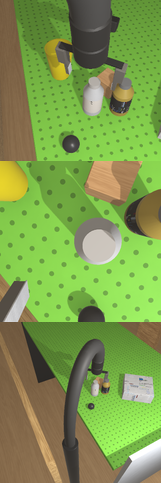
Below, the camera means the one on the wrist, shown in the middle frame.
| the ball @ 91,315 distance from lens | 0.242 metres |
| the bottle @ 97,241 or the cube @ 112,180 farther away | The cube |
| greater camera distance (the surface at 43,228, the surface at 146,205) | The surface at 43,228 |
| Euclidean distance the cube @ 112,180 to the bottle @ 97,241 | 0.093 metres |
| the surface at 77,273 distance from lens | 0.272 metres |
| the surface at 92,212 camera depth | 0.259 metres |
